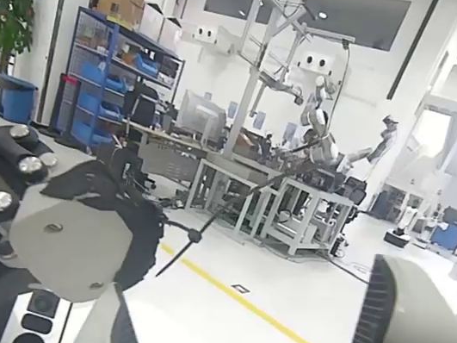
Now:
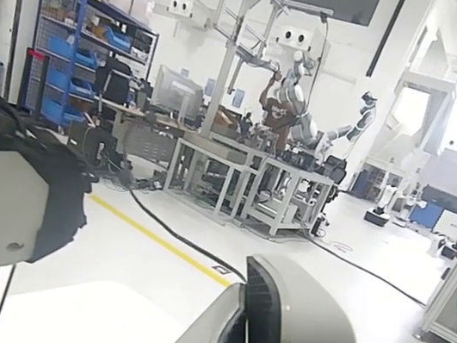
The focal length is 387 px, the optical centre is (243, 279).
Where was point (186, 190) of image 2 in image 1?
[207, 209]
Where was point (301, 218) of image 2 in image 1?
[320, 238]
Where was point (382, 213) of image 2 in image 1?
[402, 234]
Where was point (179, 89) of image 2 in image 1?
[203, 112]
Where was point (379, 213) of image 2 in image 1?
[399, 234]
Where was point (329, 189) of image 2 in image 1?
[348, 209]
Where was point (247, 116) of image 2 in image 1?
[268, 138]
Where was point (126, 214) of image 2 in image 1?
hidden
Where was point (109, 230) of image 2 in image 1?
hidden
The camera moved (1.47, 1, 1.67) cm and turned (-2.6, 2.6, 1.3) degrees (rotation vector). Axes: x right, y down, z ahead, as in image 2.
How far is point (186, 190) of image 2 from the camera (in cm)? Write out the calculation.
In image 1: (207, 209)
Lens distortion: small
Corrected for the turn = (207, 209) rotated by (2.6, -2.6, -1.3) degrees = (187, 191)
Shift in x = 187 - 186 = 1 px, too small to triangulate
Depth ≈ 459.8 cm
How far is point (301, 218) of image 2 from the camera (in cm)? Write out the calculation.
In image 1: (320, 238)
Lens distortion: small
Corrected for the turn = (320, 238) rotated by (2.6, -2.6, -1.3) degrees = (301, 219)
Shift in y = 219 - 218 = 1 px, too small to triangulate
Depth ≈ 482.1 cm
